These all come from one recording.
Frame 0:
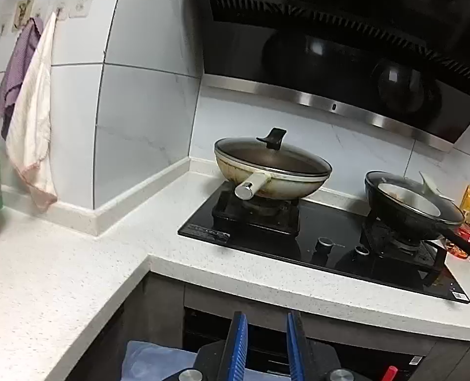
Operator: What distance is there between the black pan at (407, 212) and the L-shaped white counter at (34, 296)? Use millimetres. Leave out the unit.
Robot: 813
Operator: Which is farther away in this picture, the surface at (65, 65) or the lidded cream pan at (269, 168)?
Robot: lidded cream pan at (269, 168)
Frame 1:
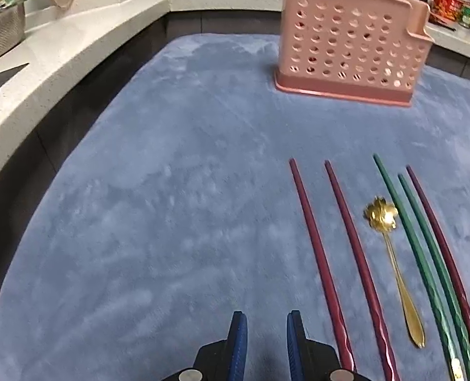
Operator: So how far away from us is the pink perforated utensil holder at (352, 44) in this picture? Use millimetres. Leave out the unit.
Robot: 300
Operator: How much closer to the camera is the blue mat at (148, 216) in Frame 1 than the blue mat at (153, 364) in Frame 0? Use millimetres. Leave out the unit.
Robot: 156
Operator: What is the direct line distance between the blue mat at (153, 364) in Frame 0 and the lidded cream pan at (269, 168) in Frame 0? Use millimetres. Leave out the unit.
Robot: 473
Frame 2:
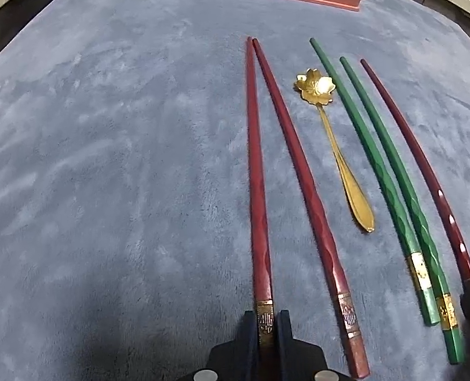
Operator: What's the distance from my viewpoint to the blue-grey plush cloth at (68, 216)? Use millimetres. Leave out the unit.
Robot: 134
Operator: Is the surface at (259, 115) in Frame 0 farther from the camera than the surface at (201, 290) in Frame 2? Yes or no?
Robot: yes
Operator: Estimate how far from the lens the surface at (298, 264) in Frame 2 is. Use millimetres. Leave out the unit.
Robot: 132
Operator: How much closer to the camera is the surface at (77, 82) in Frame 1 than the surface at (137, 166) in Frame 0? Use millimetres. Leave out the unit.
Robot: 383
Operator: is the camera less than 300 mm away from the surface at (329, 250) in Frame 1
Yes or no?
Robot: yes
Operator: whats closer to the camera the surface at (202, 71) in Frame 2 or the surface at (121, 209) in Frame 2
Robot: surface at (121, 209) in Frame 2
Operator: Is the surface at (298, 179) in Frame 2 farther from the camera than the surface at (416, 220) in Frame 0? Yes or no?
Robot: no
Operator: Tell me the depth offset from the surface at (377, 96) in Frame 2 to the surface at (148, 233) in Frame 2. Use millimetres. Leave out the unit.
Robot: -77
